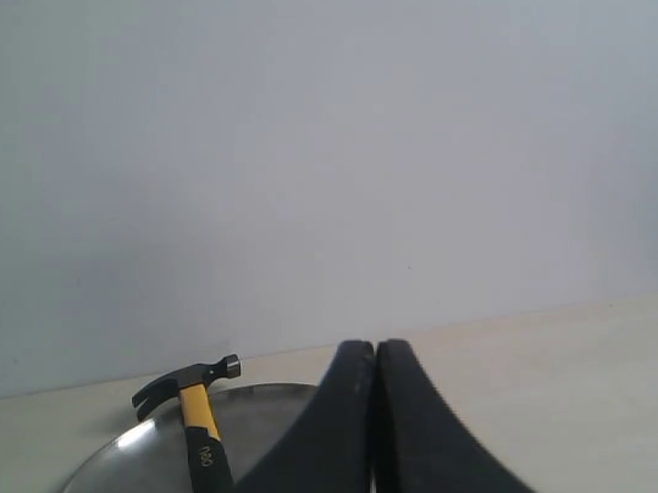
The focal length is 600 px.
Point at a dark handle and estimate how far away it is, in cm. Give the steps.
Location: (209, 466)
Edges: (190, 469), (227, 462)
Apparent size = √((227 - 190)² + (469 - 462)²) = 38 px
True size ≈ 2.7 cm
Distance = focal length · true size / apparent size = 600 · 2.7 / 38 = 42.6 cm
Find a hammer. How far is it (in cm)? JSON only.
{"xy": [187, 383], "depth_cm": 55.6}
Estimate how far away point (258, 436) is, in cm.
53.6
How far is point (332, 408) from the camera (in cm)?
8.9
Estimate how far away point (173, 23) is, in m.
0.553
